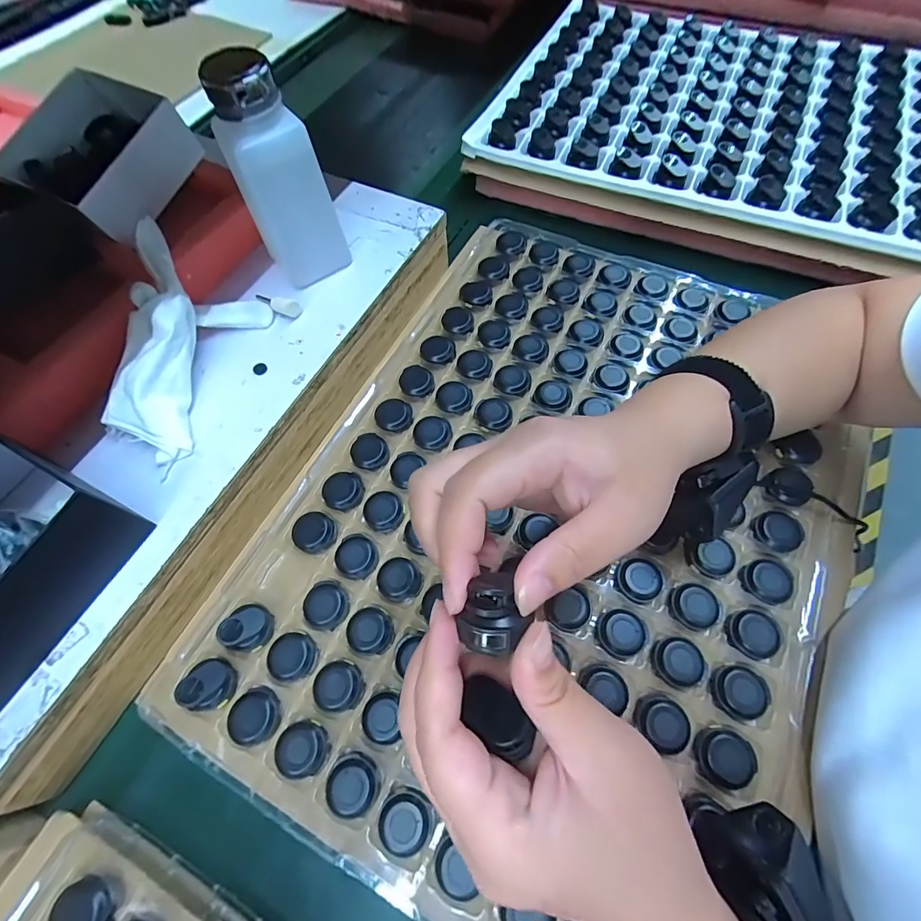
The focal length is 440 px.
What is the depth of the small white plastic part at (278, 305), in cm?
34.5
